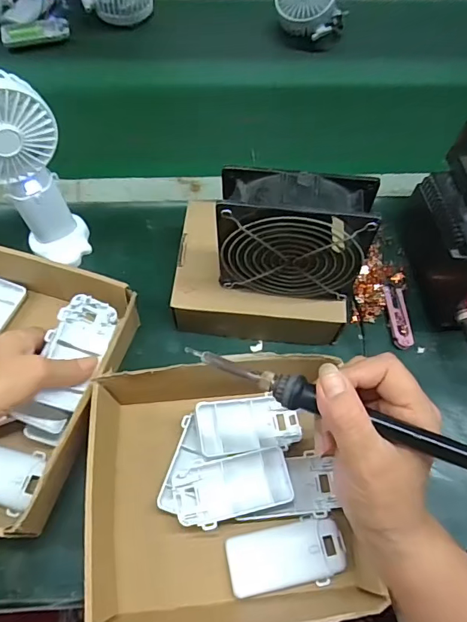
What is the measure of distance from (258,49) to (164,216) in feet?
1.329

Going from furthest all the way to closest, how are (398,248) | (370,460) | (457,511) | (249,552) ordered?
(398,248), (457,511), (249,552), (370,460)

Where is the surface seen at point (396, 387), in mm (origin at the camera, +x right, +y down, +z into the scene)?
(96, 45, 266)

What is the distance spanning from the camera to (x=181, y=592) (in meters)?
0.356

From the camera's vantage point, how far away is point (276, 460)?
380 mm

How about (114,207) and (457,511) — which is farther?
(114,207)

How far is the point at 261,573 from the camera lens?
35.4 cm

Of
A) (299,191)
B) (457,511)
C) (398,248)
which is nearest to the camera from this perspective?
(299,191)

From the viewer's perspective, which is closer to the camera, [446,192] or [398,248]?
[446,192]

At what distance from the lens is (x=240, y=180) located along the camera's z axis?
0.350m

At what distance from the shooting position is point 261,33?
28.55 inches

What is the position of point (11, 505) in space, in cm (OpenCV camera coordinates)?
(-18.0, 15.8, 36.6)

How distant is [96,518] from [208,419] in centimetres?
12.3

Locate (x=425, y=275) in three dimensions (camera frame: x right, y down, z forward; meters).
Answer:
(0.200, -0.037, 0.471)

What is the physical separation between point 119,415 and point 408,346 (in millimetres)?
289

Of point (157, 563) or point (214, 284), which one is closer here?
point (157, 563)

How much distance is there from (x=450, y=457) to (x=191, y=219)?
0.317m

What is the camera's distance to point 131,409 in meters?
0.423

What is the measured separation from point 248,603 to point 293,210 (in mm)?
300

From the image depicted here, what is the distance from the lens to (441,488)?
403mm

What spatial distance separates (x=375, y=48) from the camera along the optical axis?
882 mm

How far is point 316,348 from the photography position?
18.36 inches

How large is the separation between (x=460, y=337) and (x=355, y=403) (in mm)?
249
